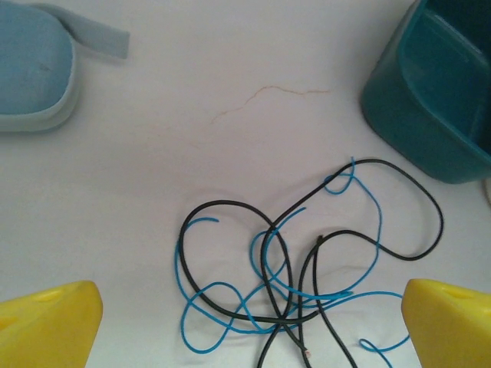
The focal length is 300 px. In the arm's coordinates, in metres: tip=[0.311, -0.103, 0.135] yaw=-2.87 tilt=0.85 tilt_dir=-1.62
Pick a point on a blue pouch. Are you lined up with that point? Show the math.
Blue pouch: at (40, 34)
Where the gripper would land, going straight down: (190, 294)
Gap right in the picture ≈ -0.105 m
Gap up in the picture ≈ 0.146 m
Picture right, in the arm's axes = (cos(yaw), sin(yaw)) = (cos(-2.87), sin(-2.87)) = (-0.963, -0.268)
Picture up, in the arm's axes = (-sin(yaw), cos(yaw)) = (0.268, -0.963)
Move = gap right × picture right + gap up × picture up = -0.105 × (-0.963, -0.268) + 0.146 × (0.268, -0.963) = (0.140, -0.112) m
New position = tip + move = (0.311, -0.103) + (0.140, -0.112) = (0.451, -0.215) m
Length of the move = √(0.140² + (-0.112)²) = 0.179 m
Lined up (within 0.02 m)? 0.179 ≥ 0.02, so no
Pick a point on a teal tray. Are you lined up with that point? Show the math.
Teal tray: at (411, 114)
Where the gripper would land, going straight down: (190, 294)
Gap right in the picture ≈ 0.162 m
Gap up in the picture ≈ 0.135 m
Picture right, in the arm's axes = (cos(yaw), sin(yaw)) = (cos(-2.87), sin(-2.87)) = (-0.963, -0.268)
Picture up, in the arm's axes = (-sin(yaw), cos(yaw)) = (0.268, -0.963)
Move = gap right × picture right + gap up × picture up = 0.162 × (-0.963, -0.268) + 0.135 × (0.268, -0.963) = (-0.120, -0.173) m
New position = tip + move = (0.311, -0.103) + (-0.120, -0.173) = (0.191, -0.276) m
Length of the move = √((-0.120)² + (-0.173)²) = 0.211 m
Lined up (within 0.02 m)? 0.211 ≥ 0.02, so no
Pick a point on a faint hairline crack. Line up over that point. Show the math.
Faint hairline crack: at (222, 114)
Where the gripper would land, going straight down: (190, 294)
Gap right in the picture ≈ 0.019 m
Gap up in the picture ≈ 0.138 m
Picture right, in the arm's axes = (cos(yaw), sin(yaw)) = (cos(-2.87), sin(-2.87)) = (-0.963, -0.268)
Picture up, in the arm's axes = (-sin(yaw), cos(yaw)) = (0.268, -0.963)
Move = gap right × picture right + gap up × picture up = 0.019 × (-0.963, -0.268) + 0.138 × (0.268, -0.963) = (0.019, -0.138) m
New position = tip + move = (0.311, -0.103) + (0.019, -0.138) = (0.330, -0.241) m
Length of the move = √(0.019² + (-0.138)²) = 0.139 m
Already lined up (within 0.02 m)? 0.139 ≥ 0.02, so no
